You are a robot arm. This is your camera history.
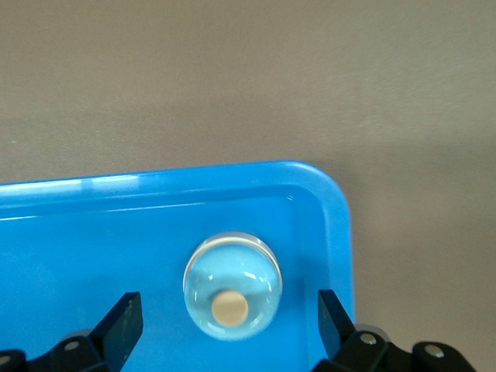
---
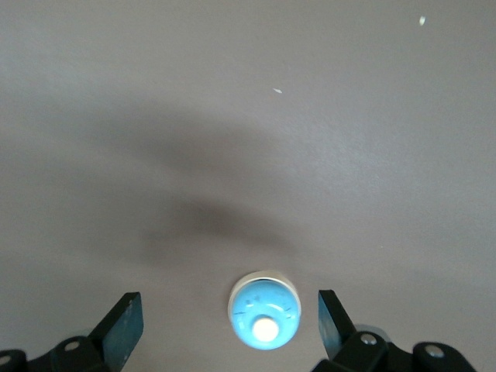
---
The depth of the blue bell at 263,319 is 23.7 centimetres.
